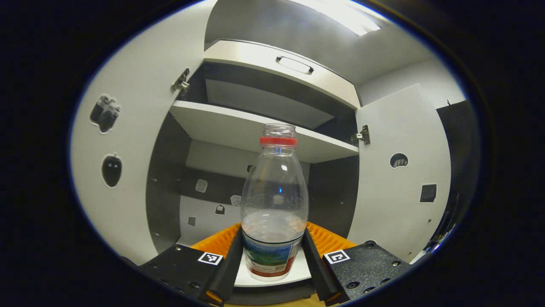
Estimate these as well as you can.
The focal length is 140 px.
Between the spot at pixel 219,189 and the spot at pixel 253,133, what's closest to the camera?
[1] the spot at pixel 219,189
[2] the spot at pixel 253,133
Answer:
2
Between the spot at pixel 319,175 and the spot at pixel 192,156, what's closest to the camera?
[1] the spot at pixel 192,156
[2] the spot at pixel 319,175
Answer:
1
Between the spot at pixel 359,110 and the spot at pixel 247,255, what's closest to the camera?
[1] the spot at pixel 359,110
[2] the spot at pixel 247,255
Answer:
2
Checking: how far is the spot at pixel 247,110 from my camera right now?
[1] 33.6 in
[2] 19.3 in
Answer:
2
The spot at pixel 359,110 from the spot at pixel 253,133, distance?
[1] 6.4 in
[2] 13.1 in
Answer:
2
Quick check: how far is the spot at pixel 247,255 from the spot at pixel 219,189?
[1] 29.0 in
[2] 14.7 in
Answer:
2
Not the pixel distance, the real one: how far is the spot at pixel 192,156 from the spot at pixel 319,175?
[1] 9.5 in
[2] 18.7 in
[3] 4.9 in
Answer:
2
